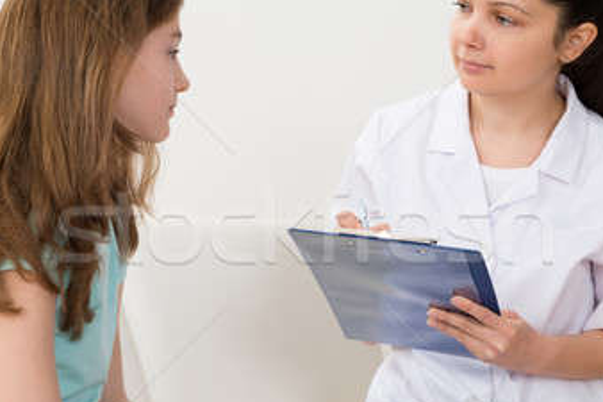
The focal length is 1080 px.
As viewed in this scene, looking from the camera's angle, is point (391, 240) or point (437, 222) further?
point (437, 222)

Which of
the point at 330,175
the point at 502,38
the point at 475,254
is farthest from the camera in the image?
the point at 330,175

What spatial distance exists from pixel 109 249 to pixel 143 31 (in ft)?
0.83

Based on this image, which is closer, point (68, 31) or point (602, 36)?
point (68, 31)

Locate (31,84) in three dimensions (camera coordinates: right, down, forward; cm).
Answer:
(-30, -13, 119)

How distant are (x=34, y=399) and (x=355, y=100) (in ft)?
4.03

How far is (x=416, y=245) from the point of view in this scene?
1.16 metres

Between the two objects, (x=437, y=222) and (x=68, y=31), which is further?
(x=437, y=222)

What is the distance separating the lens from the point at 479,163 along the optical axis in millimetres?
1476

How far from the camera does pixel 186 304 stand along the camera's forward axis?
1.66 m

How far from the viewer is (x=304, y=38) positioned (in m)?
2.16

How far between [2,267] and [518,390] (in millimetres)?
677

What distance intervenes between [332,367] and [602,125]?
1.90 ft

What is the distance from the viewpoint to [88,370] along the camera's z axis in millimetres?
1185

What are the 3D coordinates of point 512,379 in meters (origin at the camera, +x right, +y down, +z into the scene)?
(0.27, 0.23, 1.39)

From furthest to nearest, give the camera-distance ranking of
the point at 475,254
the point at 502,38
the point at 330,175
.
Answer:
the point at 330,175, the point at 502,38, the point at 475,254

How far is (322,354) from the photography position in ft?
5.69

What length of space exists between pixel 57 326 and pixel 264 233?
0.61 m

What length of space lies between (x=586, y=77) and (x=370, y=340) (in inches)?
19.9

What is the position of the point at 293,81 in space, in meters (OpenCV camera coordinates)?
(-0.02, -0.24, 2.16)

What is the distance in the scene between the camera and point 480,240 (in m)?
1.43

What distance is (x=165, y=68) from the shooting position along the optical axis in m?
1.27

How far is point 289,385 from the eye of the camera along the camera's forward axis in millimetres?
1699
